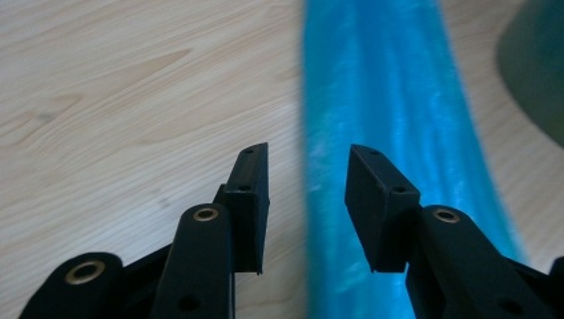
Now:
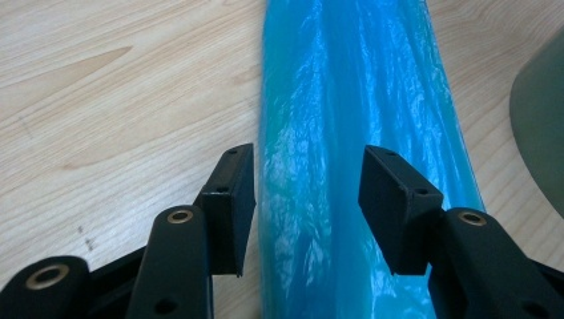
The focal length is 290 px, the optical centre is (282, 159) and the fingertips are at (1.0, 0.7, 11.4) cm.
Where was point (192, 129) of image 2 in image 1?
[243, 116]
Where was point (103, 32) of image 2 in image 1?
[168, 37]
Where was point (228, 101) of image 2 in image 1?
[272, 94]
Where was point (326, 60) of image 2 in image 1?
[357, 58]
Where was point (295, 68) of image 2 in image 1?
[330, 67]
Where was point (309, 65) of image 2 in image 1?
[343, 63]
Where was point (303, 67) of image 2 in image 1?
[337, 66]
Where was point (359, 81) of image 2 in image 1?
[385, 77]
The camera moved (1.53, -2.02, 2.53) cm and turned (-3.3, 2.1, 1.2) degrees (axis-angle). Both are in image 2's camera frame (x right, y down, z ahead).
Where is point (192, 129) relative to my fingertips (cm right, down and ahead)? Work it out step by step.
Same point in image 1: (243, 116)
Lens distortion: small
Corrected for the turn = (243, 116) rotated by (3.3, -2.1, -1.2) degrees = (231, 99)
Disparity in x = 231 - 192 = 39 px
Pixels from centre = 231 - 282 = -51 px
Depth = (focal length * move right - pixels from centre * move ahead) / disparity = (290 * 1.53 - (-51) * 2.53) / 39 = (443.7 - (-129.03)) / 39 = 572.73 / 39 = 14.7 cm
Right of the camera = (x - centre x) * depth / focal length = (192 - 282) * 14.7 / 290 = -4.6 cm
Down from the camera = (y - centre y) * depth / focal length = (129 - 159) * 14.7 / 290 = -1.5 cm
From the fingertips = (right, down, depth) - fingertips = (-4.6, -1.5, 14.7) - (1.0, 0.7, 11.4) = (-5.6, -2.2, 3.3) cm
Between the fingers? no
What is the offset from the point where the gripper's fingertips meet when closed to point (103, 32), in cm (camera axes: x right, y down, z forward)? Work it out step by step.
Same point in image 1: (168, 37)
Lens distortion: small
Corrected for the turn = (168, 37) rotated by (3.3, -2.1, -1.2) degrees = (149, 17)
Disparity in x = 149 - 103 = 46 px
Pixels from centre = 149 - 282 = -133 px
Depth = (focal length * move right - pixels from centre * move ahead) / disparity = (290 * 1.53 - (-133) * 2.53) / 46 = (443.7 - (-336.49)) / 46 = 780.19 / 46 = 17.0 cm
Right of the camera ~ -10.6 cm
Down from the camera ~ -7.6 cm
From the fingertips = (right, down, depth) - fingertips = (-10.6, -7.6, 17.0) - (1.0, 0.7, 11.4) = (-11.6, -8.3, 5.6) cm
Between the fingers? no
